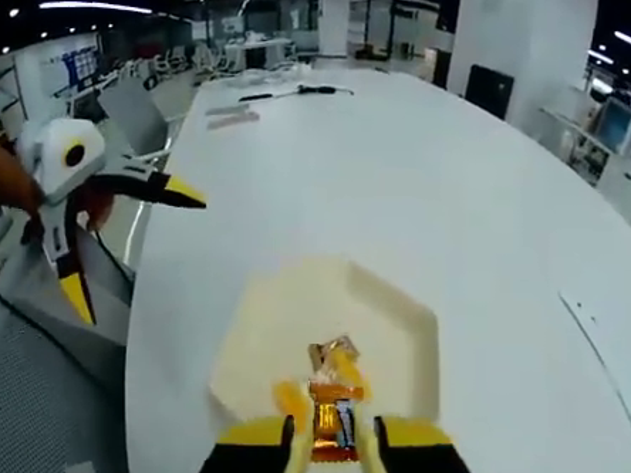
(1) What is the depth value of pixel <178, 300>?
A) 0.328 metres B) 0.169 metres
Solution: A
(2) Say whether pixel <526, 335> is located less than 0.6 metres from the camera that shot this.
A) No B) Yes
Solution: B
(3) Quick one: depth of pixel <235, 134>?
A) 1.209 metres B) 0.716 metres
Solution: B
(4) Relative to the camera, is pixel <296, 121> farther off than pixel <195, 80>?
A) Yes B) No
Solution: B
